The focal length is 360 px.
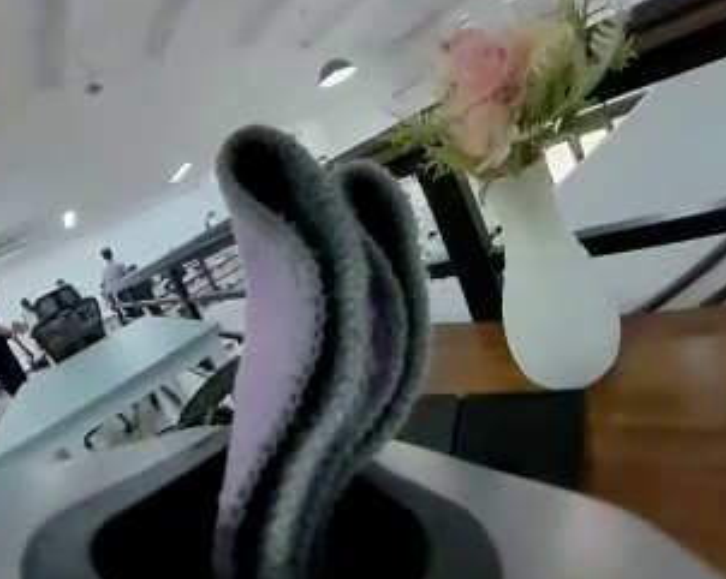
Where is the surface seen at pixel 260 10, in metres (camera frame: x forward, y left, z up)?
(4.341, 1.308, 4.102)

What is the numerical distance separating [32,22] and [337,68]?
3.705 meters

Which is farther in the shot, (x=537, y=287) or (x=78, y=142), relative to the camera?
(x=78, y=142)

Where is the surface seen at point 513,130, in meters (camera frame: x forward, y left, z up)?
(0.224, -0.100, 0.099)

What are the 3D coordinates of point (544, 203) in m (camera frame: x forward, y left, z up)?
(0.297, -0.152, 0.068)

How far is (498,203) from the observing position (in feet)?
1.001

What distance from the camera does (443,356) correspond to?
0.522m

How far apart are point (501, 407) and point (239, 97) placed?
21.719 ft

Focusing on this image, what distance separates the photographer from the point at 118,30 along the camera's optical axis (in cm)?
304.8

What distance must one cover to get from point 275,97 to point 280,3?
1.897 metres

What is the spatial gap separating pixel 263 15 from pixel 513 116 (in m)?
5.986

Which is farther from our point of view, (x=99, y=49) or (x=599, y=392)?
(x=99, y=49)

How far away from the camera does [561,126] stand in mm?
216

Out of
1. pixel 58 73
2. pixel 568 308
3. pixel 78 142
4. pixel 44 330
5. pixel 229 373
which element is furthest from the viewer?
pixel 78 142

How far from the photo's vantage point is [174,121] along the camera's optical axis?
4811 mm

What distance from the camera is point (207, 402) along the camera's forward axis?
995 mm

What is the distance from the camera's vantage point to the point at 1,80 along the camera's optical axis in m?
2.403

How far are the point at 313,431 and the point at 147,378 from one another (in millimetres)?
1023

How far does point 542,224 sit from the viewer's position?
0.304 metres

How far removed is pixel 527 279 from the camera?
323mm

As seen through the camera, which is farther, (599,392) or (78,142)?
(78,142)

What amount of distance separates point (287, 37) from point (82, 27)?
345.7 centimetres

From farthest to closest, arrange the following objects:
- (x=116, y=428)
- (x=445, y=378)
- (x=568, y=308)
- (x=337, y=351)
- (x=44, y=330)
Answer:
(x=116, y=428)
(x=44, y=330)
(x=445, y=378)
(x=568, y=308)
(x=337, y=351)
